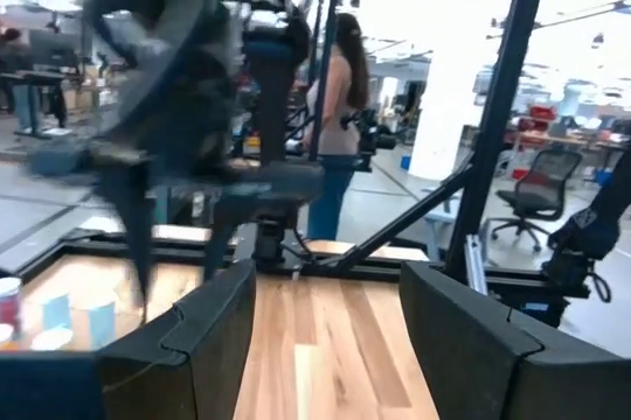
**vertical gripper-frame offset to the white cap at (0,287), in mm? Digits only. Positive means down.**
+142

**Lateral offset direction of the white cap at (0,287) relative to the TCP: left or right?**
left

**Depth to the white cap at (0,287), please. I need it in mm. Digits only.**
372

